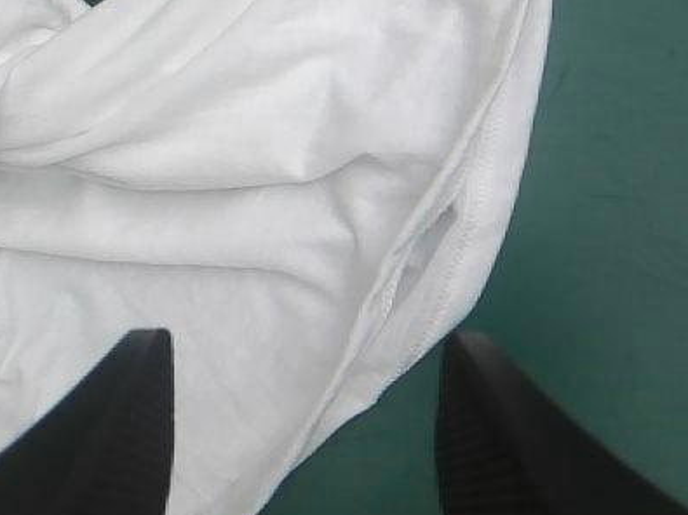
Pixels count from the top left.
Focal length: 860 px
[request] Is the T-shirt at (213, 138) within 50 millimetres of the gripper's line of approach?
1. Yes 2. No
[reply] 1
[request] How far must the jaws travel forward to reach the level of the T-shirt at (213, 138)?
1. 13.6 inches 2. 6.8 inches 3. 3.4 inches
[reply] 2
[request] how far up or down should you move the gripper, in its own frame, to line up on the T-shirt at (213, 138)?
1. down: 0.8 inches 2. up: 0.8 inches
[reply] 1
